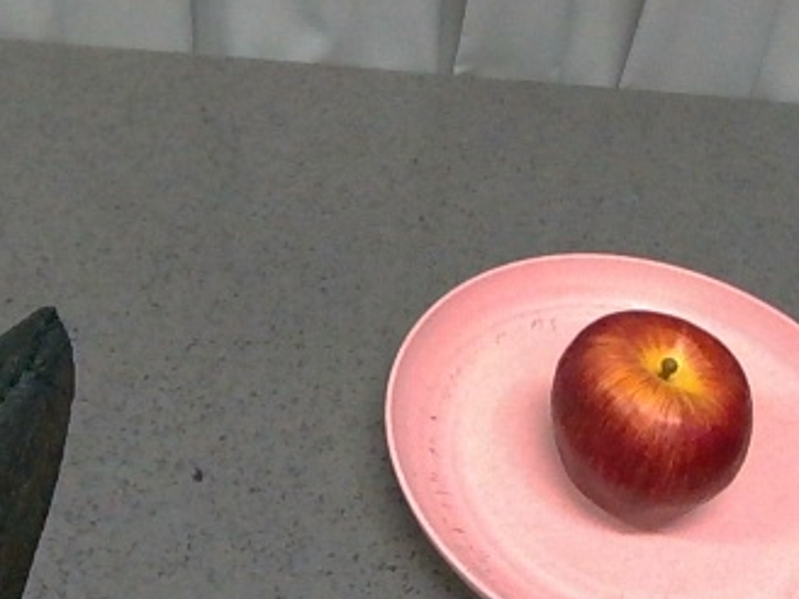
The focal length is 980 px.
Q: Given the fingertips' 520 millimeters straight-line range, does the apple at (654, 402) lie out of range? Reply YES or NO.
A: NO
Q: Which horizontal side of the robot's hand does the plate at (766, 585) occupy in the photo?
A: right
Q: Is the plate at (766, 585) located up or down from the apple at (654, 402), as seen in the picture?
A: down
